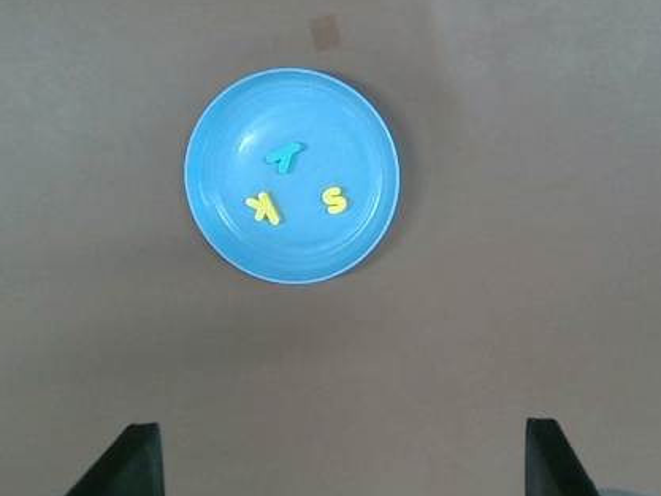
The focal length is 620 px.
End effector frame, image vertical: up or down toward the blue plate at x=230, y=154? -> up
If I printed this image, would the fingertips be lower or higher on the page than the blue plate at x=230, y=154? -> lower
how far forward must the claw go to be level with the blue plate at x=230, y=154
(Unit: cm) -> 42 cm
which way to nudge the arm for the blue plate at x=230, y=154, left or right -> left
